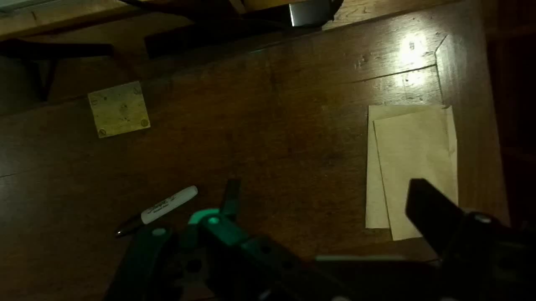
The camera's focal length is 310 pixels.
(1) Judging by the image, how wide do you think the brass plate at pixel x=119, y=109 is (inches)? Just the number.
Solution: 3.0
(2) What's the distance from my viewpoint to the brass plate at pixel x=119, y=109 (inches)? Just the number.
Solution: 16.4
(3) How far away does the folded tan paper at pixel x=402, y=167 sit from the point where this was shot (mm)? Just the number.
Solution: 399
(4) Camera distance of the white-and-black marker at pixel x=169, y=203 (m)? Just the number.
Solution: 0.424
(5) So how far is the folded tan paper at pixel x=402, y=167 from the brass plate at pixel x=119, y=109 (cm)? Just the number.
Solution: 38.6
